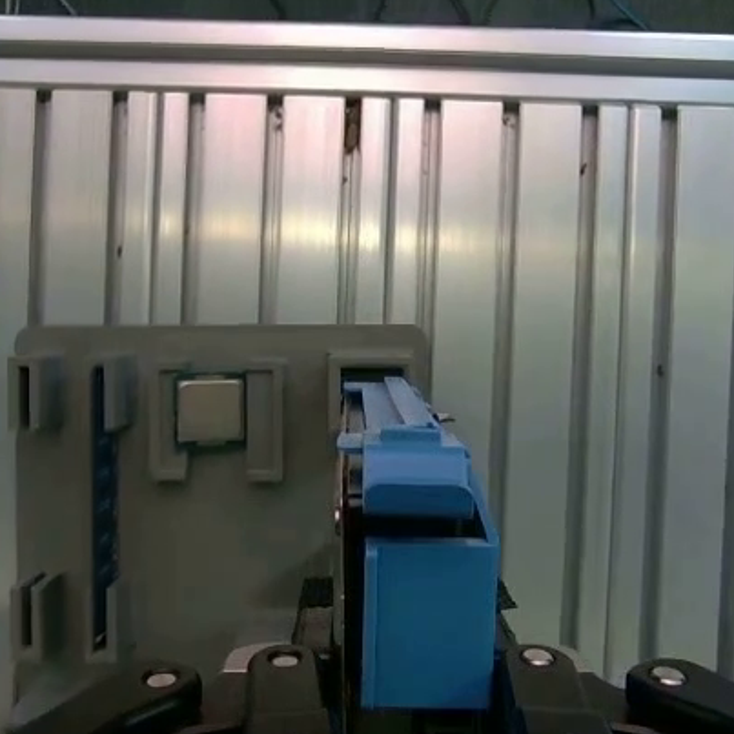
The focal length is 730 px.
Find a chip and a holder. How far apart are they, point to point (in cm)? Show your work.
Chip: pixel (212, 408), depth ≈ 35.1 cm
Holder: pixel (212, 509), depth ≈ 36.0 cm
Gap in the image plane ≈ 5.1 cm
Depth gap = 36.0 - 35.1 = 0.9 cm
Total distance = √(gap in the image plane² + depth gap²) = √(5.1² + 0.9²) = 5.2 cm
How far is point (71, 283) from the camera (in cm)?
37.1
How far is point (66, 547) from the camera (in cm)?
36.2
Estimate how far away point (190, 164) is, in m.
0.372
